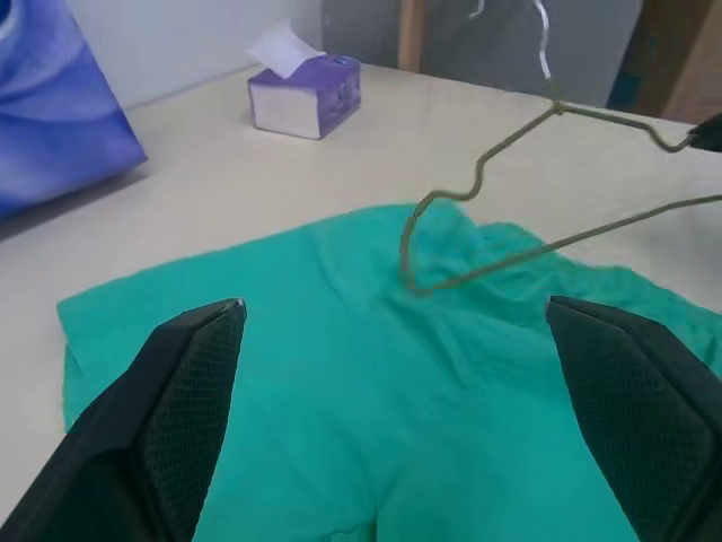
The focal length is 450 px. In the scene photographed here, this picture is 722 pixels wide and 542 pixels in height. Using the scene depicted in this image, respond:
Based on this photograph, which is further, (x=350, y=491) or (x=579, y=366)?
(x=350, y=491)

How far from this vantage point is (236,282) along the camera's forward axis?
320mm

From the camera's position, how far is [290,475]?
0.205m

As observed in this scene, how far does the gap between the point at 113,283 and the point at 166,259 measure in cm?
4.9

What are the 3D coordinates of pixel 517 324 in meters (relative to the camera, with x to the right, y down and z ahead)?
(0.096, 0.032, 0.275)

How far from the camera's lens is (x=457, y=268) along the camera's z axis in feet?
0.991

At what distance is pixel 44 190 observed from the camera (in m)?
0.376

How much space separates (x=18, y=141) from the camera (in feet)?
1.188

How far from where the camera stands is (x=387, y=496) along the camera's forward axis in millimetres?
195

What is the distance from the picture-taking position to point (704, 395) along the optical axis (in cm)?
6.1

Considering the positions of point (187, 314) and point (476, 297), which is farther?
point (476, 297)

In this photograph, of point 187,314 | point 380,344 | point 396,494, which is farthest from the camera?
point 380,344

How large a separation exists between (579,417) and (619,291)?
236mm

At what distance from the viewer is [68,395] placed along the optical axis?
0.805 feet

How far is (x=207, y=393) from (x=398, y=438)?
157mm

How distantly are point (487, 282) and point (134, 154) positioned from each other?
0.356m

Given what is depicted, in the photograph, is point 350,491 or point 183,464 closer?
point 183,464

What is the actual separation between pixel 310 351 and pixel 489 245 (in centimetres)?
15.1

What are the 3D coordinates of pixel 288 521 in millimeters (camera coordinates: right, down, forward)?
(-32, 107, 189)

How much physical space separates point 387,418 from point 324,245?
158 millimetres

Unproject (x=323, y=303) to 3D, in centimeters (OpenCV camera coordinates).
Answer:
(-2.6, 2.0, 29.7)

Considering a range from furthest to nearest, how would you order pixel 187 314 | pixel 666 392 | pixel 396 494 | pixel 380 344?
pixel 380 344, pixel 396 494, pixel 187 314, pixel 666 392

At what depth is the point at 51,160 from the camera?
379mm
